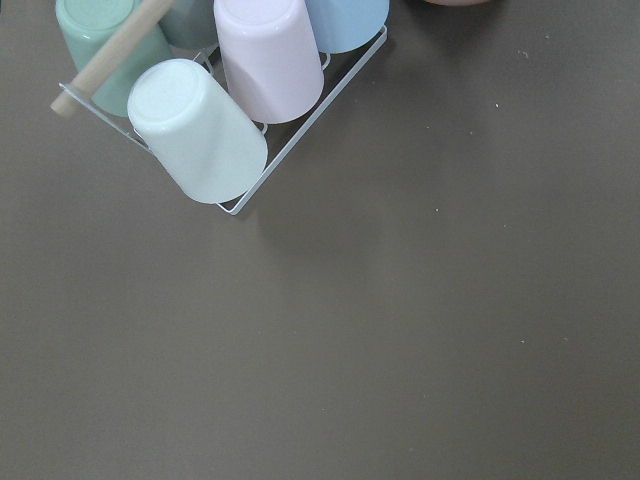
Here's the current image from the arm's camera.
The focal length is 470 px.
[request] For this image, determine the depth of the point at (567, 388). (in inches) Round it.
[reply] 15 inches.
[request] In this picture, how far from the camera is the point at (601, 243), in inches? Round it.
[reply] 16 inches.
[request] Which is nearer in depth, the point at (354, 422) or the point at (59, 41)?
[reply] The point at (354, 422).
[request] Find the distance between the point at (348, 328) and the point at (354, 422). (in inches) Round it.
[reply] 3 inches.
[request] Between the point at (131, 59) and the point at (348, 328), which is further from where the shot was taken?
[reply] The point at (348, 328).
